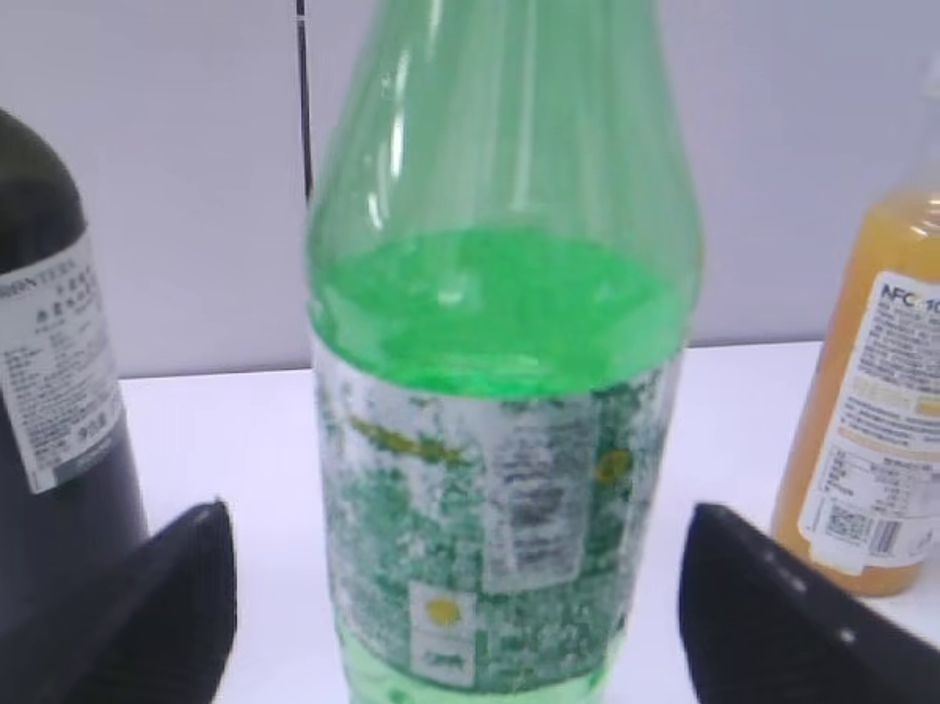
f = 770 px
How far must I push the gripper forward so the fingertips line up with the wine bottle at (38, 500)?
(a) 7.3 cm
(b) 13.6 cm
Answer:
a
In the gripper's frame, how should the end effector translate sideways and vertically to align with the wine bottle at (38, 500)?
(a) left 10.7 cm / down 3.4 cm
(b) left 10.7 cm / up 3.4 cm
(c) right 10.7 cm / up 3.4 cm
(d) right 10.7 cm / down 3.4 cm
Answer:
a
